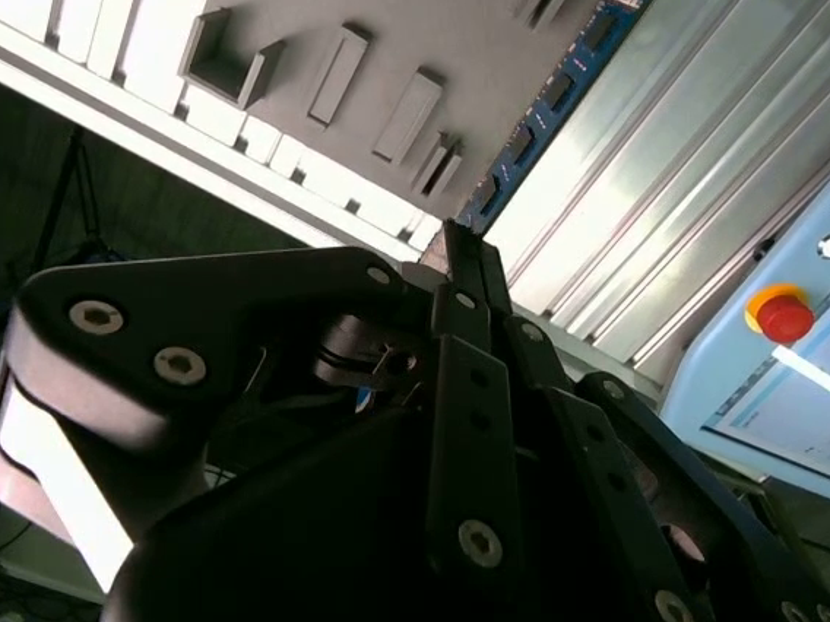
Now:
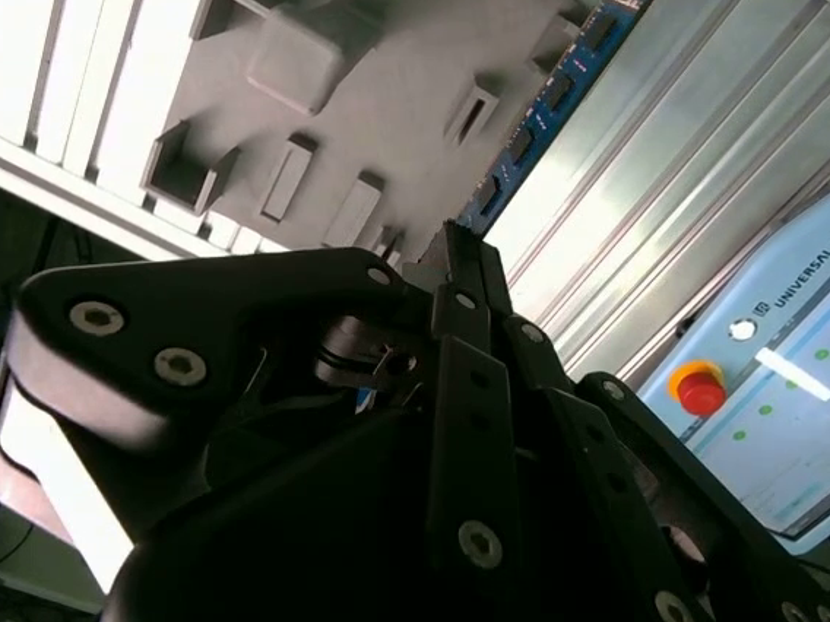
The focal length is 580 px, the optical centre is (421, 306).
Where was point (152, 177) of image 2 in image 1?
[191, 63]
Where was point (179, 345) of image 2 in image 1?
on the gripper
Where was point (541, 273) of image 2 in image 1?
[609, 189]
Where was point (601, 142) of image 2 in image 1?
[684, 32]
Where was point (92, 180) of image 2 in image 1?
[120, 83]
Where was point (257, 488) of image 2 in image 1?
on the gripper
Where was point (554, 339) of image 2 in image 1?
[618, 267]
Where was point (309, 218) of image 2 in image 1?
[358, 124]
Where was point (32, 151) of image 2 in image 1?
[54, 48]
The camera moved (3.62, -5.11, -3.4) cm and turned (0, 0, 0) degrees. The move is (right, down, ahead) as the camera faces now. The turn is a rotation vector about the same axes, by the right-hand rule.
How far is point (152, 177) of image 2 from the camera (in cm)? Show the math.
Same point in image 1: (191, 63)
Lens distortion: small
Without the rotation = (191, 63) rotated by (0, 0, 0) degrees = (191, 63)
Shift in y = 63 - 177 = -114 px
Pixels from centre = 63 - 306 = -243 px
Depth = (focal length * move down - pixels from centre * move ahead) / shift = (580 * (-5.11) - (-243) * (-3.4)) / (-114) = (-2963.8 - 826.2) / (-114) = -3790 / (-114) = 33.2 cm
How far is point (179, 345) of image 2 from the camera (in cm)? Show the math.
Same point in image 1: it moves with the camera, so can't triangulate
Depth by eye ~ 7.5 cm
